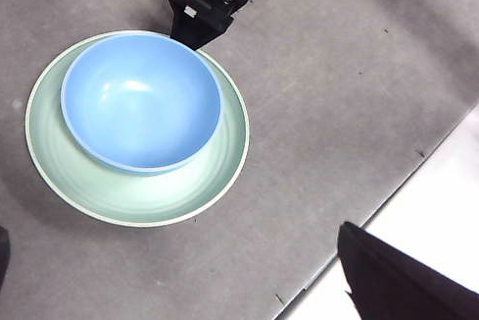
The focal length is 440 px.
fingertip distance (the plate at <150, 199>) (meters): 0.25
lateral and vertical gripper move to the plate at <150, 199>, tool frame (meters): left by 0.02; down by 0.11
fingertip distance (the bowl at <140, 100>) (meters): 0.31
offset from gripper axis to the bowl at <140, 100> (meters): left by 0.04; down by 0.05
